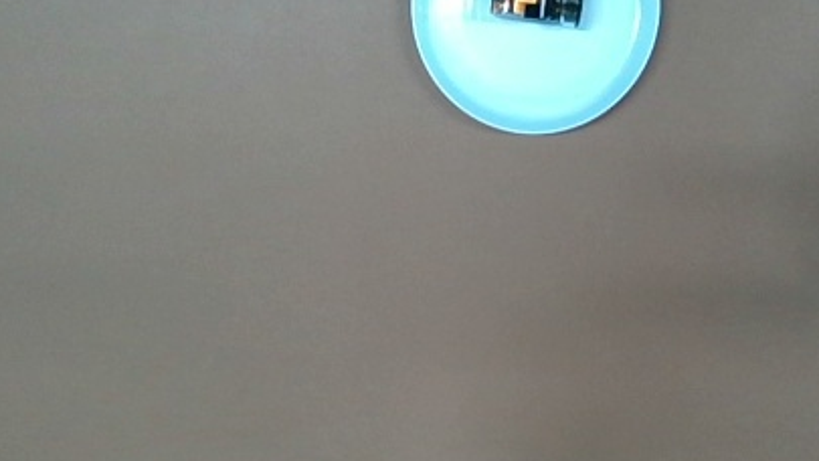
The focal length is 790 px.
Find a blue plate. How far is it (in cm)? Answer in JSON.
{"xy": [520, 75], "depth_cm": 60.4}
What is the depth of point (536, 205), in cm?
63.4
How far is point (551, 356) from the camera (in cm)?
66.1
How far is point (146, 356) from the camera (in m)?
0.674
